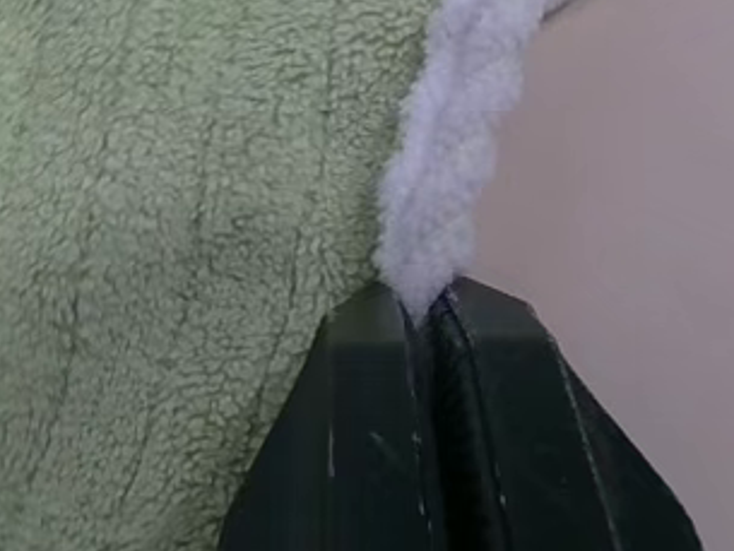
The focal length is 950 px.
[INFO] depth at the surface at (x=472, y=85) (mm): 97
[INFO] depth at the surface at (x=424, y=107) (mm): 96
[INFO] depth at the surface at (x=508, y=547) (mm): 62
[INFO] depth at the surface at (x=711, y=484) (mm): 87
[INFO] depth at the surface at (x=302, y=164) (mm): 96
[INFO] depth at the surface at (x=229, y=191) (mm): 95
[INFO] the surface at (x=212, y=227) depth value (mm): 95
